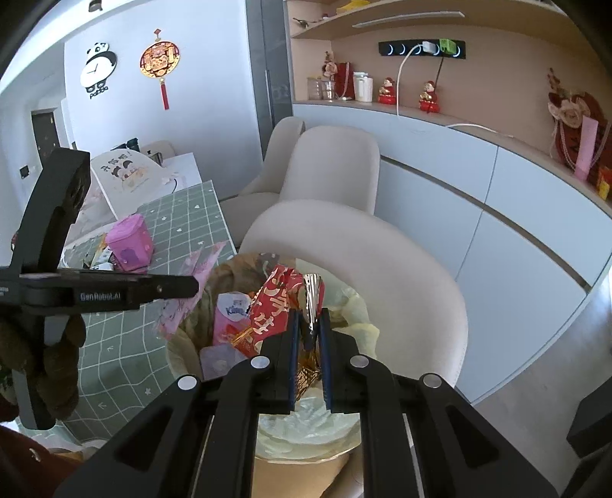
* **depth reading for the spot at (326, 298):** 27 cm
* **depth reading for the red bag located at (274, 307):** 14 cm
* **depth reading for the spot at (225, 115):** 182 cm
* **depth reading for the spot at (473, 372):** 71 cm
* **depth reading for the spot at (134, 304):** 11 cm
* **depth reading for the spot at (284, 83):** 127 cm
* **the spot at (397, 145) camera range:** 73 cm
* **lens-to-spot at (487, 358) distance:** 63 cm
